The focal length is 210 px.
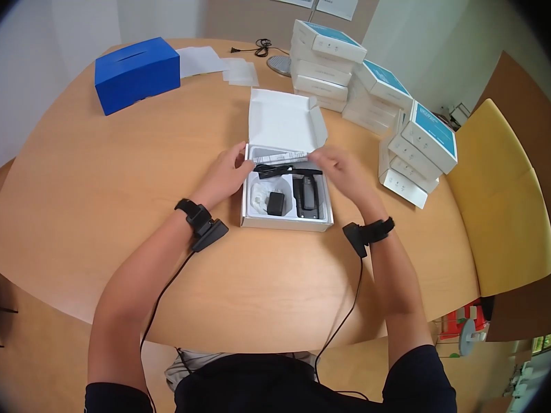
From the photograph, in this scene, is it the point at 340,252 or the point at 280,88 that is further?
the point at 280,88

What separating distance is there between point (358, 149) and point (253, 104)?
13.16 inches

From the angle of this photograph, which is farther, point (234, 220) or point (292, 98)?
point (292, 98)

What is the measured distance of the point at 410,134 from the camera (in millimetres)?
437

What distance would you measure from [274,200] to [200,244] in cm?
17.0

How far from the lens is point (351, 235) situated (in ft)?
1.282

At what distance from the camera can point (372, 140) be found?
25.86 inches

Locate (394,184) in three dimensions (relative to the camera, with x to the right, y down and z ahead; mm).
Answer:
(345, -67, 543)

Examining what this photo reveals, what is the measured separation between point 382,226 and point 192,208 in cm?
33.1

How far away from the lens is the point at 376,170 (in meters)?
0.589

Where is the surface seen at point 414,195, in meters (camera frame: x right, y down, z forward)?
(0.424, -0.036, 0.544)

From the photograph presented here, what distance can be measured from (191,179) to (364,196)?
347mm

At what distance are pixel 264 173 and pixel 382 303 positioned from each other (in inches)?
14.91

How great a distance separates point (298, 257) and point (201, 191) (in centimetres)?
21.5

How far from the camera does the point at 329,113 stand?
0.660 metres

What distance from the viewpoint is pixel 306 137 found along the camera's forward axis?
49.5 centimetres

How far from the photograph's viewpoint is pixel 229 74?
0.638 m

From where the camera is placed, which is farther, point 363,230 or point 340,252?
point 340,252

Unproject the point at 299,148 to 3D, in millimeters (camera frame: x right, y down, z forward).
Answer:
(56, -131, 468)

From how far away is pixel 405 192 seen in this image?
1.784 ft

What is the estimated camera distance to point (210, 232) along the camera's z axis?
352 millimetres

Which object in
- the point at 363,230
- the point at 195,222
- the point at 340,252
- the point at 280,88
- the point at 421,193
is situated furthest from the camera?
the point at 280,88

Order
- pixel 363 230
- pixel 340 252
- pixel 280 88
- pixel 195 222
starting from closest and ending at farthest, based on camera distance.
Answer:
1. pixel 195 222
2. pixel 363 230
3. pixel 340 252
4. pixel 280 88
